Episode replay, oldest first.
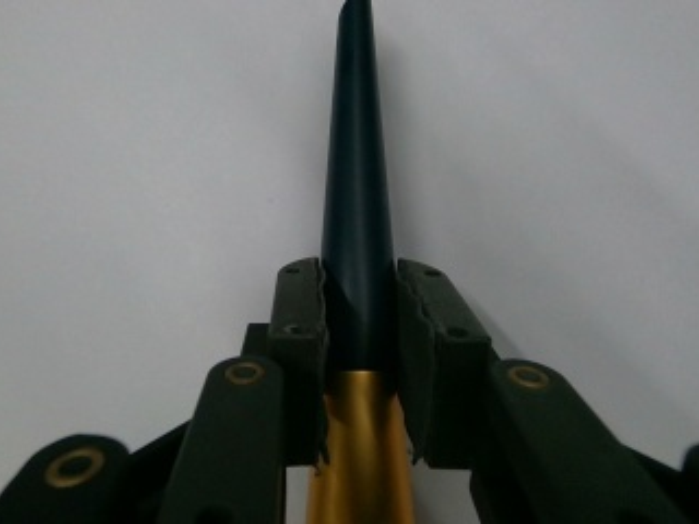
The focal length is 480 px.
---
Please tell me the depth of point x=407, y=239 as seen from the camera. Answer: About 0.127 m
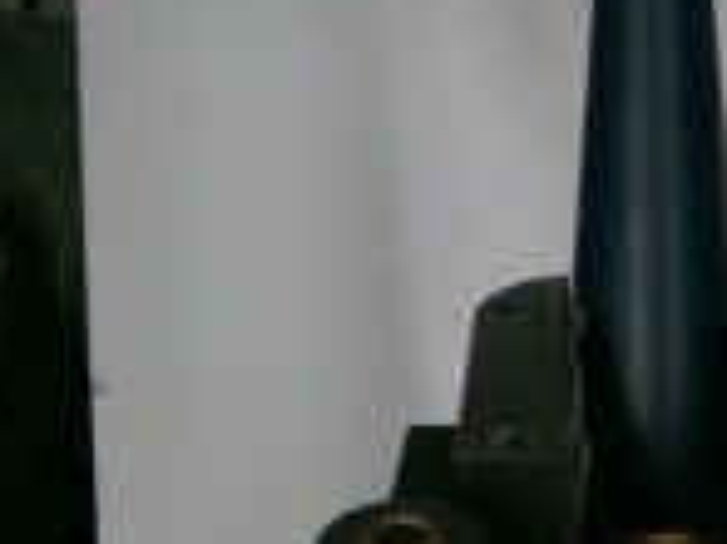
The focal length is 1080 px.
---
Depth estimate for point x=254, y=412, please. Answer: About 0.223 m
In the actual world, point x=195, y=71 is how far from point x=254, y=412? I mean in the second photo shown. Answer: About 0.084 m
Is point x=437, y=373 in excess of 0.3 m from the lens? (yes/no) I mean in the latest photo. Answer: No
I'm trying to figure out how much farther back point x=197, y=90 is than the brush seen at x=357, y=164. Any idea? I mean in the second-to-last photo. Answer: About 0.049 m
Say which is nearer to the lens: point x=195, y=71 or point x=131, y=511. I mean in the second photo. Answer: Point x=131, y=511
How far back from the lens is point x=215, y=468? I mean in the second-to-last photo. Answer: About 0.049 m
